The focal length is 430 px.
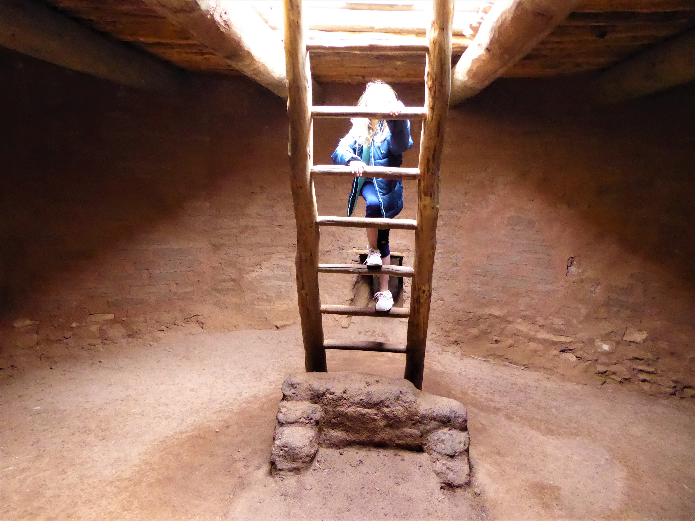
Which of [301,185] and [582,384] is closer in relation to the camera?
[301,185]

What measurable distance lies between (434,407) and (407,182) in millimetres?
2373

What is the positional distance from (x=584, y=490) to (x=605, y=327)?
70.9 inches

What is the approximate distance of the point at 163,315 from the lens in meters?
3.97

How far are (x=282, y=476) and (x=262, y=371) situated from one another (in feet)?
4.30

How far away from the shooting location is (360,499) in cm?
205

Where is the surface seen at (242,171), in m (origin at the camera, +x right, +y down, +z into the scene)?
(-1.02, -0.86, 4.16)

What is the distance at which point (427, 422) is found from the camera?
2.30 metres

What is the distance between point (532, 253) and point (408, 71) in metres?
1.95

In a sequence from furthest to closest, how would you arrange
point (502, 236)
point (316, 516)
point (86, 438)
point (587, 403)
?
1. point (502, 236)
2. point (587, 403)
3. point (86, 438)
4. point (316, 516)

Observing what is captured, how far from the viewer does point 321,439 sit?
2344mm

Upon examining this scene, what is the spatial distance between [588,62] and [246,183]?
3088 mm

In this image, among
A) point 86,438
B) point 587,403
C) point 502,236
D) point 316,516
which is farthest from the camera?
point 502,236

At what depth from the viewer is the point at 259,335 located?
13.1 feet

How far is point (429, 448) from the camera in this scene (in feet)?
7.46

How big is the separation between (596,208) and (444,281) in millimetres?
1435

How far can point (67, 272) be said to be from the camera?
365 centimetres

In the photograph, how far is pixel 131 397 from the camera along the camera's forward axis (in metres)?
3.06

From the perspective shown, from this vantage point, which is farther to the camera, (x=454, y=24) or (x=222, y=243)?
(x=222, y=243)

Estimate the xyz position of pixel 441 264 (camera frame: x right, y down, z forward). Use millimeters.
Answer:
(902, 36, 4094)

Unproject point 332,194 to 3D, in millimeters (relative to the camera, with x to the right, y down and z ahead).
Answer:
(-150, -647, 4176)

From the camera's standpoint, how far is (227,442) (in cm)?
250
